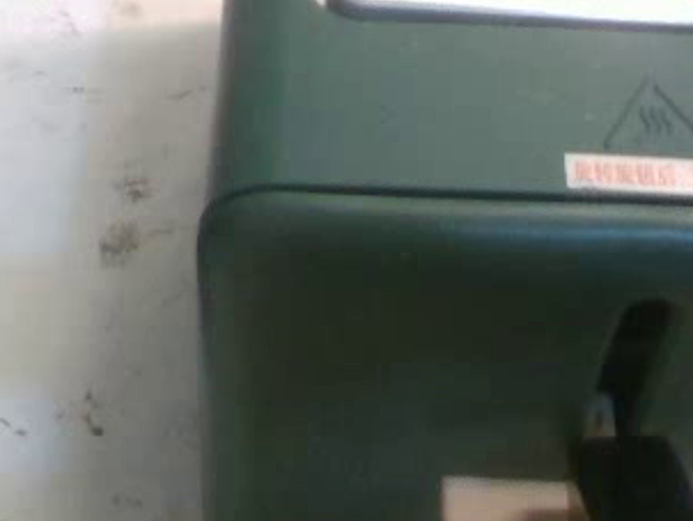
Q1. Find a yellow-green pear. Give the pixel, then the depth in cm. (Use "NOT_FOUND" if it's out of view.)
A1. NOT_FOUND

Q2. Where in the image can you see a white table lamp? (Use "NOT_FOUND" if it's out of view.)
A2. NOT_FOUND

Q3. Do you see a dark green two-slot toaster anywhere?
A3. Yes

